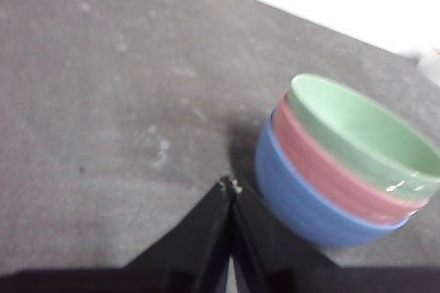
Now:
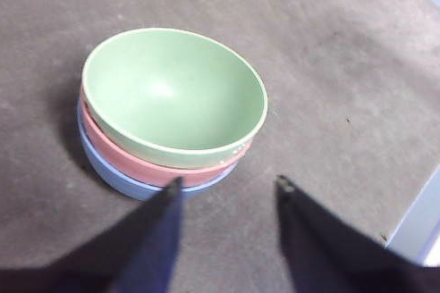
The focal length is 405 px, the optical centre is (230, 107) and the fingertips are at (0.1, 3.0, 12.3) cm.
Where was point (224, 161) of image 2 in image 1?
[403, 195]
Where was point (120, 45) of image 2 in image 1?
[319, 87]
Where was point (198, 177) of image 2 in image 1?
[371, 202]
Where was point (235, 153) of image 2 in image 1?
[417, 192]
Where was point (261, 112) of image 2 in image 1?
out of view
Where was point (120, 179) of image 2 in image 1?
[287, 180]
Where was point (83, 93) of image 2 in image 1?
[288, 94]
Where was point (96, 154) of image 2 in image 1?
[277, 148]
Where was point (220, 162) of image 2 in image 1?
[397, 188]
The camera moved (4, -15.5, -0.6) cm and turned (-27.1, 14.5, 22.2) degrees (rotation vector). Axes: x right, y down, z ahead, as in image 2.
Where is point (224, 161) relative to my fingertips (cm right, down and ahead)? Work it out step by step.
Match in image 1: (403, 195)
Lens distortion: small
With the camera's turn undone = (403, 195) rotated by (27.1, -14.5, -22.2) degrees = (279, -47)
Disparity in y = -47 - 161 = -208 px
Pixels from centre = -47 - 107 = -154 px
Depth = (focal length × move down - pixels from centre × move ahead) / disparity = (405 × (-15.5) - (-154) × (-0.6)) / (-208) = (-6277.5 - 92.4) / (-208) = -6369.9 / (-208) = 30.6 cm
Right of the camera = (x - centre x) × depth / focal length = (224 - 230) × 30.6 / 405 = -0.5 cm
Down from the camera = (y - centre y) × depth / focal length = (161 - 107) × 30.6 / 405 = 4.1 cm
From the fingertips = (right, down, depth) - fingertips = (-0.5, 4.1, 30.6) - (0.1, 3.0, 12.3) = (-0.6, 1.1, 18.3) cm
Would the fingertips close on that exact spot? no
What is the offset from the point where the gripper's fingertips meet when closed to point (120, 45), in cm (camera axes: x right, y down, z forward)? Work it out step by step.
Match in image 1: (319, 87)
Lens distortion: small
With the camera's turn undone = (319, 87) rotated by (27.1, -14.5, -22.2) degrees = (164, -137)
Disparity in y = -137 - 45 = -182 px
Pixels from centre = -137 - 107 = -244 px
Depth = (focal length × move down - pixels from centre × move ahead) / disparity = (405 × (-15.5) - (-244) × (-0.6)) / (-182) = (-6277.5 - 146.4) / (-182) = -6423.9 / (-182) = 35.3 cm
Right of the camera = (x - centre x) × depth / focal length = (120 - 230) × 35.3 / 405 = -9.6 cm
Down from the camera = (y - centre y) × depth / focal length = (45 - 107) × 35.3 / 405 = -5.4 cm
From the fingertips = (right, down, depth) - fingertips = (-9.6, -5.4, 35.3) - (0.1, 3.0, 12.3) = (-9.7, -8.4, 23.0) cm
Would the fingertips close on that exact spot? no
